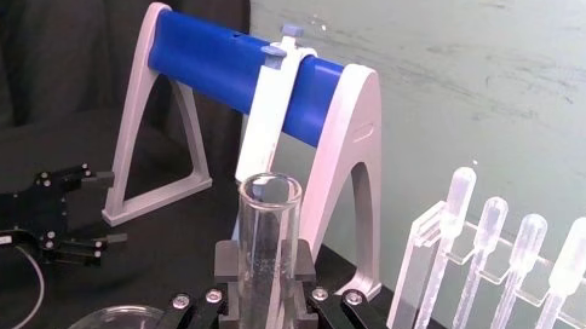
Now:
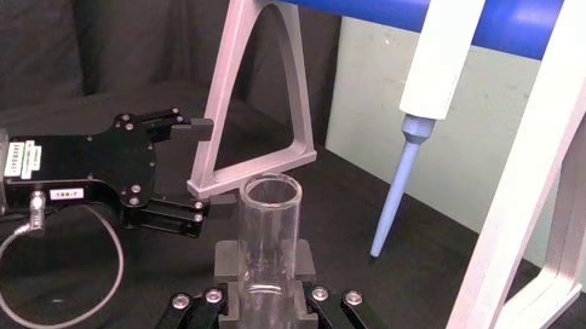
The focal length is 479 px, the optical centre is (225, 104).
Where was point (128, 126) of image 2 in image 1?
[46, 183]
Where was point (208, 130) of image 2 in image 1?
[112, 180]
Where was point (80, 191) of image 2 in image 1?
[8, 238]
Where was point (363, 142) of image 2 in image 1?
hidden
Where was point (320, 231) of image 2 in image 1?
[205, 249]
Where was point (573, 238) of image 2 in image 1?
[367, 254]
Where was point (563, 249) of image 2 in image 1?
[364, 261]
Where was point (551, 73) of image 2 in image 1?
[318, 161]
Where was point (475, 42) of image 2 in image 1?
[283, 130]
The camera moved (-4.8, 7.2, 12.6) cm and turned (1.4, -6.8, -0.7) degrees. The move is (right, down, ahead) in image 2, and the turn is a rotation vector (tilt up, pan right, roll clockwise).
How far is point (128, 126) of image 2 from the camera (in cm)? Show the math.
Same point in image 1: (46, 183)
Lens distortion: small
Without the rotation = (46, 183) rotated by (-1.4, 6.8, 0.7) degrees = (107, 190)
Parallax in y = 190 − 126 = 64 px
Pixels from centre = 190 − 104 = 86 px
Depth = (focal length × move down − pixels from centre × move ahead) ÷ parallax = (479 × 7.2 − 86 × 12.6) ÷ 64 = (3448.8 − 1083.6) ÷ 64 = 2365.2 ÷ 64 = 37.0 cm
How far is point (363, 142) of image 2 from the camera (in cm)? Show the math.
Same point in image 1: hidden, so can't triangulate
Estimated depth ≈ 98.7 cm
